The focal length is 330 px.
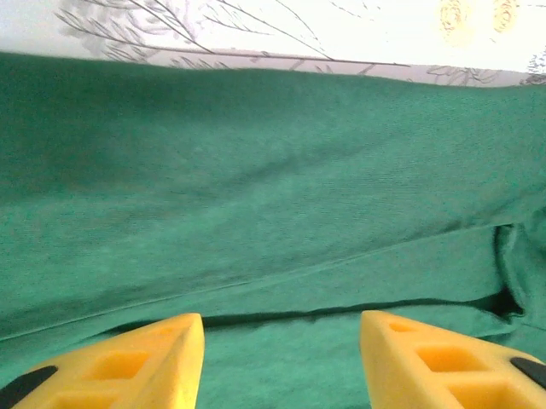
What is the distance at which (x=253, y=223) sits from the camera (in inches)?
6.19

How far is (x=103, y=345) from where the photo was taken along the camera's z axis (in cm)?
7.2

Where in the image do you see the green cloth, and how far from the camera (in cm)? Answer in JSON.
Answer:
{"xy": [256, 187], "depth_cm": 15.4}

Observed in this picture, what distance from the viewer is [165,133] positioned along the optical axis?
13.0 centimetres

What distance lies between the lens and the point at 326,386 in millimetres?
216

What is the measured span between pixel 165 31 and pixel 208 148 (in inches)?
1.80

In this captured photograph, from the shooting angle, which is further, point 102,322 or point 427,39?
point 427,39

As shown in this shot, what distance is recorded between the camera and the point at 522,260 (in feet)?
0.884

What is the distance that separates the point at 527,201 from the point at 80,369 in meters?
0.300

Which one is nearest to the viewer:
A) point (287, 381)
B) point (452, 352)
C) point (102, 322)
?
point (452, 352)

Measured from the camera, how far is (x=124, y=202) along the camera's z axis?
131mm

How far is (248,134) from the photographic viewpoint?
145 mm

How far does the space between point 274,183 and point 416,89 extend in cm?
9.2

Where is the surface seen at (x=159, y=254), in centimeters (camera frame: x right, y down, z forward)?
(-5.0, 2.1, 14.3)

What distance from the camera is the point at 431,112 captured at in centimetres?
18.3

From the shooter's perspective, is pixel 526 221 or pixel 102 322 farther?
pixel 526 221

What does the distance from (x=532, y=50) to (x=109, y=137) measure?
0.255m

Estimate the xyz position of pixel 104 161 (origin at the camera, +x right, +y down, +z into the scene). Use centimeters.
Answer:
(-6.4, -1.6, 12.4)
